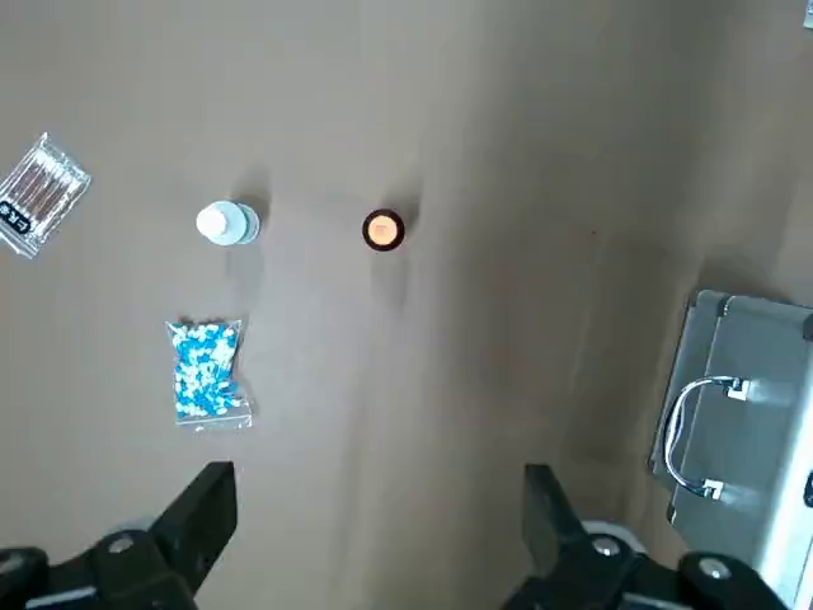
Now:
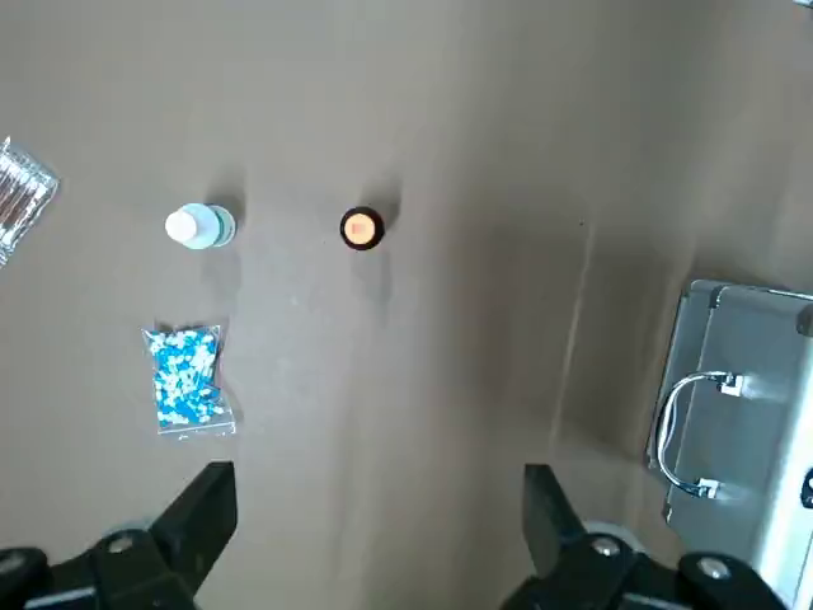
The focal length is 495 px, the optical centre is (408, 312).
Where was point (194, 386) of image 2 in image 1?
[214, 379]
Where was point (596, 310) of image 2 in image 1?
[605, 316]
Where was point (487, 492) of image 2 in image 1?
[494, 491]
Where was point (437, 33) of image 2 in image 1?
[460, 45]
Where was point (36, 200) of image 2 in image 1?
[68, 193]
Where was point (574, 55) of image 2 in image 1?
[591, 69]
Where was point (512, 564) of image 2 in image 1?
[512, 566]
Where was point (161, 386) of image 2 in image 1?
[181, 378]
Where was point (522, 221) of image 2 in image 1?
[537, 228]
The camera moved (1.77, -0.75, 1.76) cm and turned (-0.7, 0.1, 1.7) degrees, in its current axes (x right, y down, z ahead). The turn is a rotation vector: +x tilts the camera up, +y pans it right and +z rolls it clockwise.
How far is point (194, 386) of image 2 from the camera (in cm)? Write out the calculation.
Match in image 1: (214, 379)
Lens distortion: small
Without the rotation = (214, 379) rotated by (0.7, -0.1, -1.7) degrees = (215, 379)
Disparity in x = 215 - 194 = 21 px
Pixels from centre = 215 - 408 = -193 px
Depth = (focal length · move right - pixels from centre · move ahead) / disparity = (495 · 1.77 - (-193) · 1.76) / 21 = (876.15 - (-339.68)) / 21 = 1215.83 / 21 = 57.9 cm
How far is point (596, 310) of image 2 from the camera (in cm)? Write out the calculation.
Match in image 1: (605, 316)
Lens distortion: small
Without the rotation = (605, 316) rotated by (0.7, -0.1, -1.7) degrees = (604, 304)
Disparity in x = 604 - 596 = 8 px, too small to triangulate
Depth by eye ≈ 59.3 cm
